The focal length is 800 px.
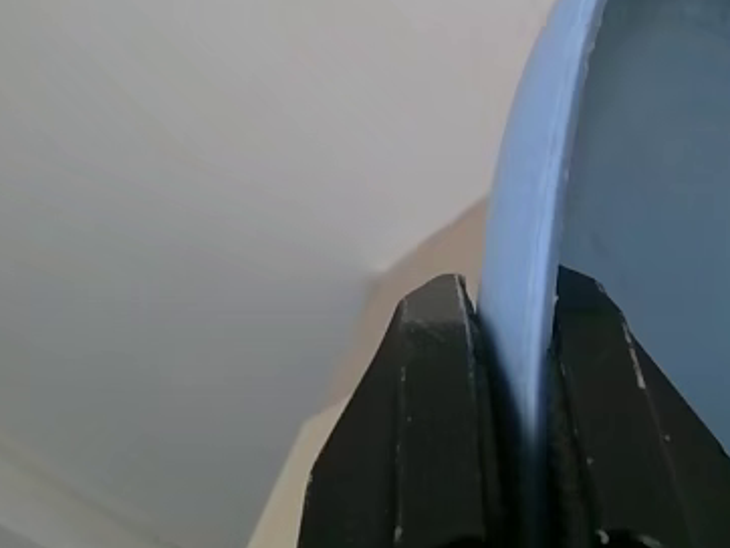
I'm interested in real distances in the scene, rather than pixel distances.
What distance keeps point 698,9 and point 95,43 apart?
725 millimetres

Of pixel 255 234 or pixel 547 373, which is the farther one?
pixel 255 234

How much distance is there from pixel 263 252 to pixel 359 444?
2.735 feet

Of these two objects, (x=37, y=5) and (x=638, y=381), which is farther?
(x=37, y=5)

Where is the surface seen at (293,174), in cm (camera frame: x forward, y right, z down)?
(81.2, -7.1, -10.1)

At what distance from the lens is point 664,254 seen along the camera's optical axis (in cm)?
13.4

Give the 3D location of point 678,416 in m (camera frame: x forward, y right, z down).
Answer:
(0.067, 0.027, 0.012)

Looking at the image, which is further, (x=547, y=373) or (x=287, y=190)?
(x=287, y=190)

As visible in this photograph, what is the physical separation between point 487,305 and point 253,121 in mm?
730

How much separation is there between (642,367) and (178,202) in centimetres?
83.7

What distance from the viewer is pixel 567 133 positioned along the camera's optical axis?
0.248 feet

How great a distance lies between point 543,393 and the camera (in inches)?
2.75

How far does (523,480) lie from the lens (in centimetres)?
6.8

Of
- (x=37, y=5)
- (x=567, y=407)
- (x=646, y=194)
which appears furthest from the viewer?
(x=37, y=5)

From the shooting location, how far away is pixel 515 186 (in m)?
0.080

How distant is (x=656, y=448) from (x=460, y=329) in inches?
0.83

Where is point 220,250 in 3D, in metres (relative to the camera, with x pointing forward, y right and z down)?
(0.906, -0.160, -0.026)

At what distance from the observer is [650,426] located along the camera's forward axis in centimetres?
6.6

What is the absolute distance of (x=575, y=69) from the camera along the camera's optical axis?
0.079 metres

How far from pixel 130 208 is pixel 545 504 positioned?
87.7cm

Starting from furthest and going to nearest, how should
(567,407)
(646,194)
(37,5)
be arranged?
1. (37,5)
2. (646,194)
3. (567,407)

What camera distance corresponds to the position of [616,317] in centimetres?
7.7

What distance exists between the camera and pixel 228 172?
0.828 m
